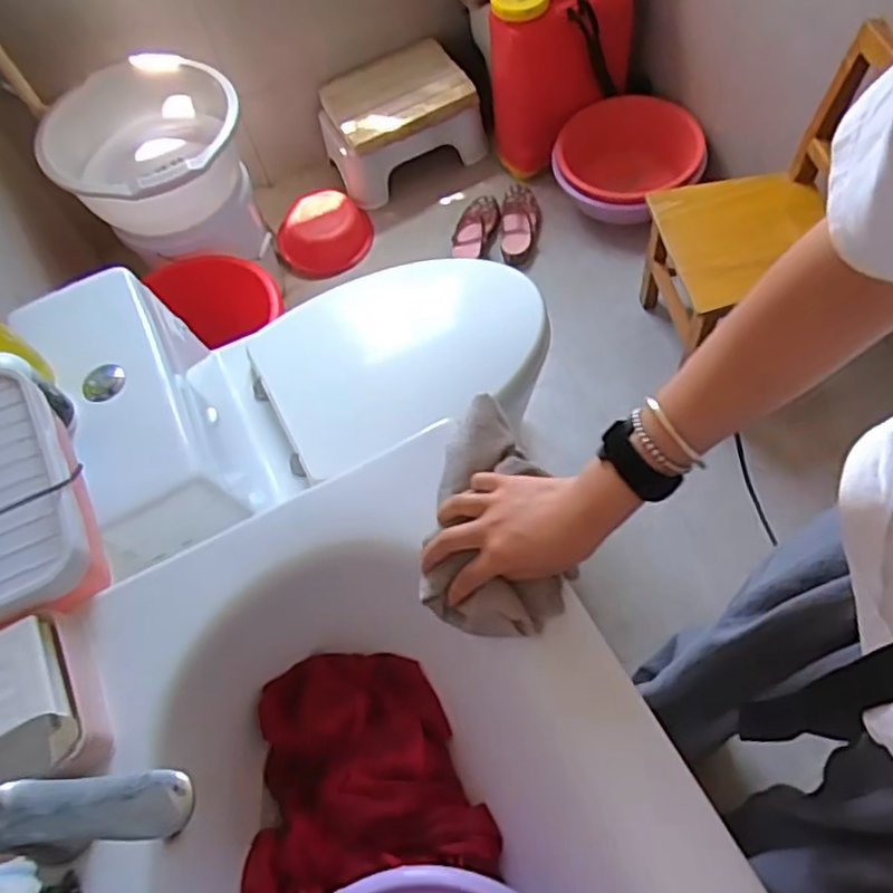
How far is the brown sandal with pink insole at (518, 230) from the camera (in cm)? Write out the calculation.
Opposite edges: (521, 183), (518, 267)
Physical size ≈ 21.1 cm
Size in the image = √((521 - 518)² + (267 - 183)²) = 84 px
Focal length ≈ 730 px
Depth = focal length · physical size / size in the image = 730 · 21.1 / 84 = 183.4 cm
